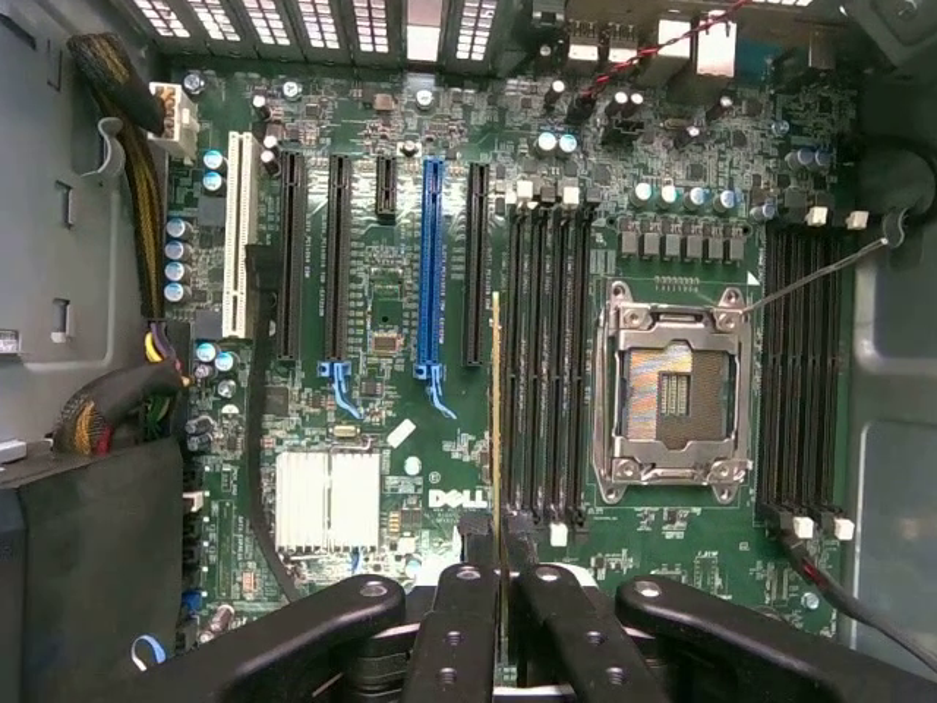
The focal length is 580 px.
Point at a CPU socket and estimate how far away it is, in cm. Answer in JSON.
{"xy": [671, 388], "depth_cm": 27.0}
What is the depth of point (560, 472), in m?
0.263
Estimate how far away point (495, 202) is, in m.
0.263
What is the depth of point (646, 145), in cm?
26.9
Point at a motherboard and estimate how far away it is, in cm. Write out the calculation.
Pixel: (381, 191)
Edge pixels: (193, 350), (848, 350)
Apparent size = 848 − 193 = 655 px
Real size ≈ 30.4 cm
Depth = focal length × real size ÷ apparent size = 580 × 30.4 ÷ 655 = 26.9 cm
